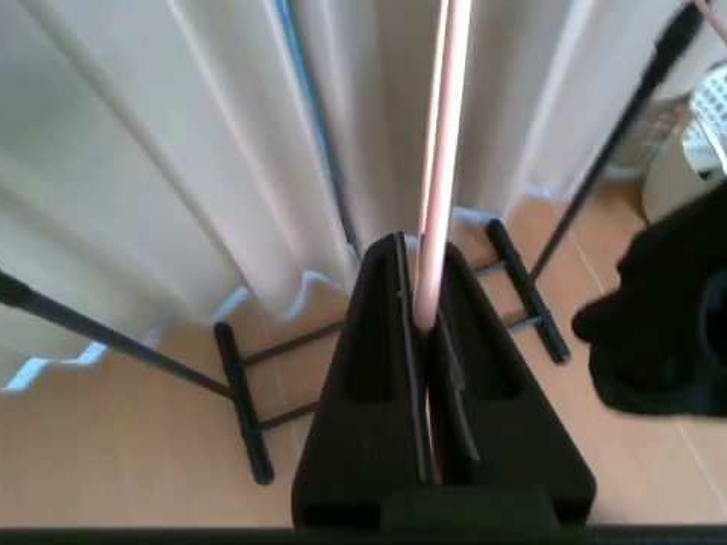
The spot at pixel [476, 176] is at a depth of 114.3 cm.
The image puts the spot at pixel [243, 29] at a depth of 59.5 cm.
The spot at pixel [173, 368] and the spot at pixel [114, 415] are 48.8 cm apart.
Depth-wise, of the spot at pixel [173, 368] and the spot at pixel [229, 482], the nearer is the spot at pixel [173, 368].
